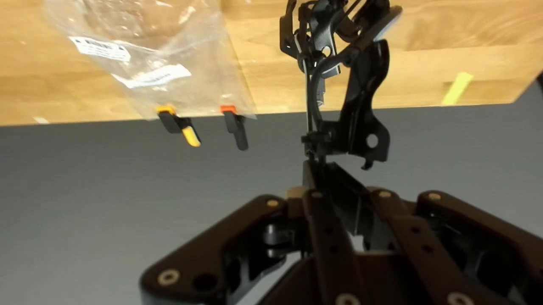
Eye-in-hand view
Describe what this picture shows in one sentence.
A black gripper reaches toward a wooden surface with a clear plastic bag, small black items with orange and yellow parts, and some dark clamp-like objects near its edge.
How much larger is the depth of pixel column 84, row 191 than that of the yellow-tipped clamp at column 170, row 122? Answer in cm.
28.9 cm
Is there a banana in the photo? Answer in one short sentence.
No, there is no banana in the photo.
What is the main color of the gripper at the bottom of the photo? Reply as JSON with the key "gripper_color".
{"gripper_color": "black"}
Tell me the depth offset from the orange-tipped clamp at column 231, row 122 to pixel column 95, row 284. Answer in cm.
18.7 cm
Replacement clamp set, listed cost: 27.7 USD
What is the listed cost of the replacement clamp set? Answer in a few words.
27.7 USD
